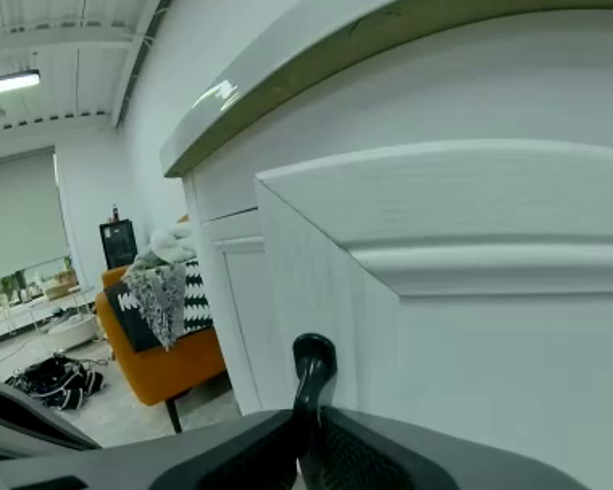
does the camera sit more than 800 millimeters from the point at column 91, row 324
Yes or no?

yes

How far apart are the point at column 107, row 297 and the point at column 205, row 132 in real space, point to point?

roughly 610 millimeters

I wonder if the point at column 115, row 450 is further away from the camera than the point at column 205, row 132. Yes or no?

no

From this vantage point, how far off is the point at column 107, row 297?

roughly 573 millimeters

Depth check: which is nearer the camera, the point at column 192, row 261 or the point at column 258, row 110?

the point at column 258, row 110

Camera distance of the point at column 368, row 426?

roughly 78 millimeters

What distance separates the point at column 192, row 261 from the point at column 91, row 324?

roughly 1798 millimeters

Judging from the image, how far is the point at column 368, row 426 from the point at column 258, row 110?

roughly 267 millimeters

